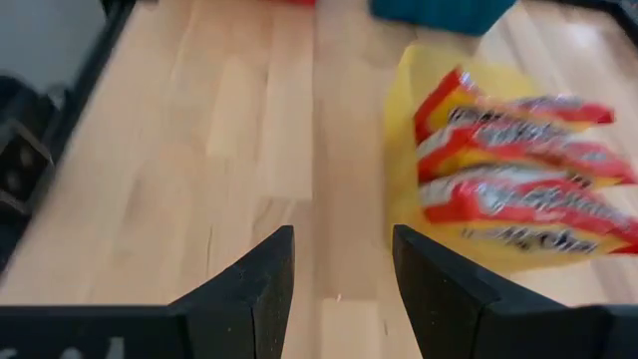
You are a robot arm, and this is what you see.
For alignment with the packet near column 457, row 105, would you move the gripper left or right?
right
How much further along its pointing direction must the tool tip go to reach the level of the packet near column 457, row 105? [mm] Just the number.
115
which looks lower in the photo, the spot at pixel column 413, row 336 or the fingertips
the spot at pixel column 413, row 336
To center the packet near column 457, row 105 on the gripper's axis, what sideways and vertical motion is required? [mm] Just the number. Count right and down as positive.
[79, -29]
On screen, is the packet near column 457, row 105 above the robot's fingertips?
yes
